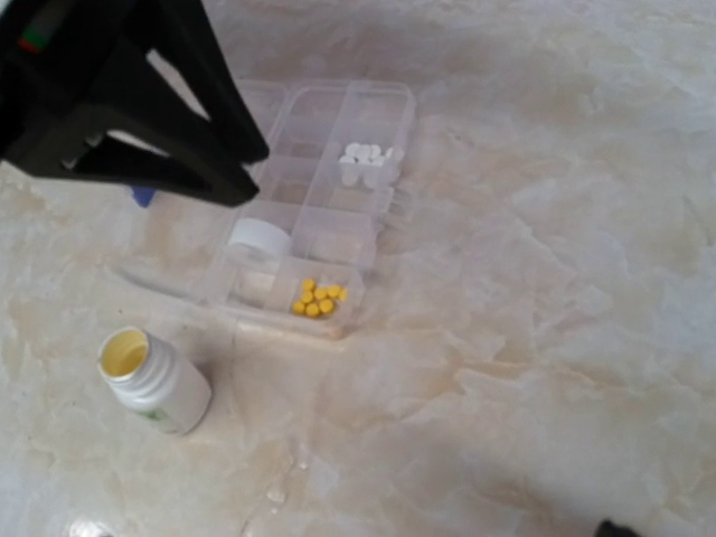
Distance of the point at (239, 491) from the lens? No need to be exact.
21 centimeters.
closer to camera: the point at (646, 58) or the point at (57, 503)?
The point at (57, 503).
For this image, determine the depth of the point at (621, 351). No need to be exact.
20 centimeters.
what is distance of the point at (592, 432) to the camera
No need to be exact.
19 centimeters.
Is the point at (693, 486) less than 30 centimeters away from where the picture was taken? Reply YES or NO.
YES.
What distance is the point at (547, 389) from the camera at? No need to be exact.
20 centimeters.
